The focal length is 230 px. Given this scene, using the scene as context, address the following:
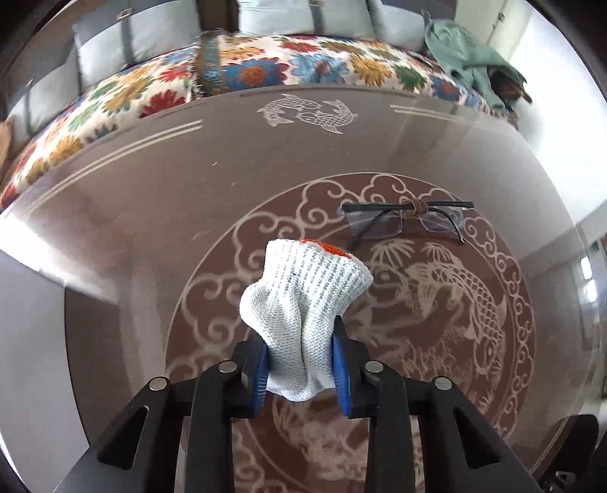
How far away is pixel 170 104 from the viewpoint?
413 mm

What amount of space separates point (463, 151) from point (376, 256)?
0.814 feet

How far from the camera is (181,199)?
180 mm

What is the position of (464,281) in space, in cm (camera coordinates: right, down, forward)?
(15.1, 1.6, 17.1)

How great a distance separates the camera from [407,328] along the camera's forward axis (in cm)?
15.3

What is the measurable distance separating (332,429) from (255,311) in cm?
10.1

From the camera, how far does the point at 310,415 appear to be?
129 mm

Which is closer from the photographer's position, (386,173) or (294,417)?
(294,417)

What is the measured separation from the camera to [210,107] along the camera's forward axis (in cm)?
23.5

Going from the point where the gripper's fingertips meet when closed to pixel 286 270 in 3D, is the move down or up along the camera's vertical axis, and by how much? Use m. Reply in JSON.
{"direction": "up", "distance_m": 0.031}

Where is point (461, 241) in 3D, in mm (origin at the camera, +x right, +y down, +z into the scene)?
(159, -22, 184)

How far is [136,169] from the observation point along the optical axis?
0.19 meters

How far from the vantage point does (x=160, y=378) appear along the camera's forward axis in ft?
0.22

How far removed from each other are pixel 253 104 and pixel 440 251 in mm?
267

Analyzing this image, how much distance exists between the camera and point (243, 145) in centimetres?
20.7

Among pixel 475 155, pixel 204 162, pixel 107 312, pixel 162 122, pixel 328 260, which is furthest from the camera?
pixel 475 155

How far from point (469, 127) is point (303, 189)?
371 mm

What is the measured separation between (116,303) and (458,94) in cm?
108.8

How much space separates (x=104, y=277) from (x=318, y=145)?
0.777 feet

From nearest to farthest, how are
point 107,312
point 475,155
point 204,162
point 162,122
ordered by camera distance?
point 107,312 < point 204,162 < point 162,122 < point 475,155

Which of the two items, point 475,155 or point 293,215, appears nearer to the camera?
point 293,215

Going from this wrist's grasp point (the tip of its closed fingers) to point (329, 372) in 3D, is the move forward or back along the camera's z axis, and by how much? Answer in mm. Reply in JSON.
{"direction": "back", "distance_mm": 32}

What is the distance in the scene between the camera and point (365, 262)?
169 millimetres

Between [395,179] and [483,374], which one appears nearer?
[483,374]

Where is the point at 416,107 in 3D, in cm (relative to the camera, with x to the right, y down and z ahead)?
(18.9, -24.6, 27.4)

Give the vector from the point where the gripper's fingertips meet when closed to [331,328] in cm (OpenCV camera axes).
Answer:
(1.6, -0.5, -2.7)

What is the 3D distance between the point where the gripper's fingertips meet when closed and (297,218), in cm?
8.5
